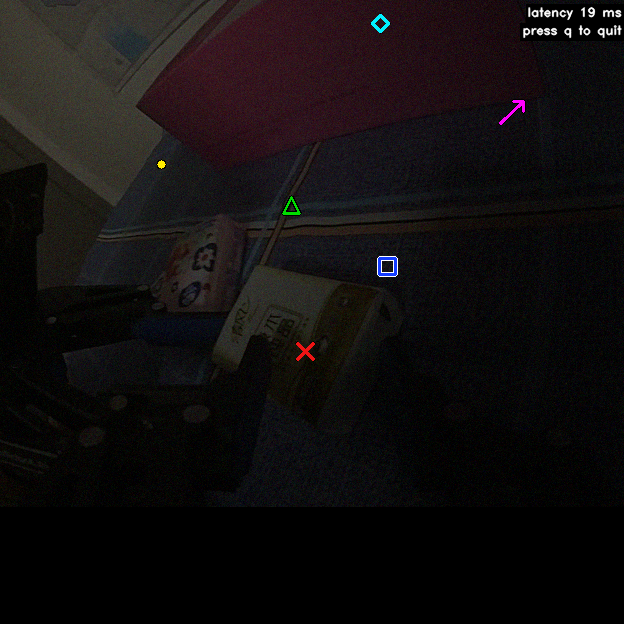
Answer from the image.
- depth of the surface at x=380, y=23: 0.149 m
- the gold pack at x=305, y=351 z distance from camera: 0.122 m
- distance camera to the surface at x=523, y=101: 0.147 m
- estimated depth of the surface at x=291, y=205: 0.220 m
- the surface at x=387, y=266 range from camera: 0.149 m
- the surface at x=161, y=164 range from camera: 0.494 m
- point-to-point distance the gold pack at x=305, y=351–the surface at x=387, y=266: 0.053 m
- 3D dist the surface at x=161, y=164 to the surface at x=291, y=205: 0.364 m
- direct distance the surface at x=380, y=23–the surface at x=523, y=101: 0.083 m
